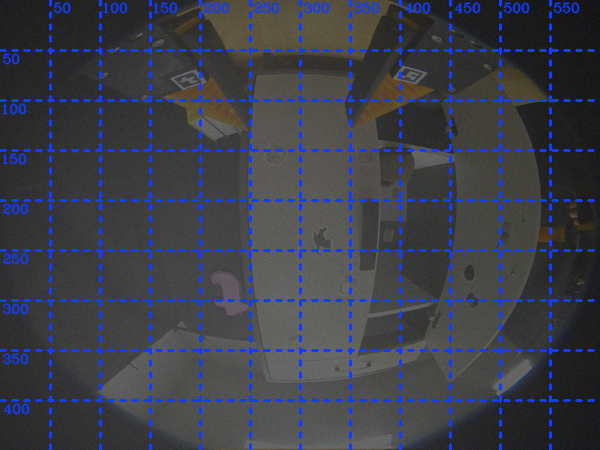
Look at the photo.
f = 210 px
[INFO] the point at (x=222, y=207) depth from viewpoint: 807 mm
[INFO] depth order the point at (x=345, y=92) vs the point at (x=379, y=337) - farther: The point at (x=379, y=337)
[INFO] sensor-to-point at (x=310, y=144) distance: 349 mm
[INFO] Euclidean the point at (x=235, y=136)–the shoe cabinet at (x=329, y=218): 655 mm
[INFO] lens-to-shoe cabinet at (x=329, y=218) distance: 369 mm
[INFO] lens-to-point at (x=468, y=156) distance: 331 mm
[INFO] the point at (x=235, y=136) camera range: 753 mm
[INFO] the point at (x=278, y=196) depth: 361 mm
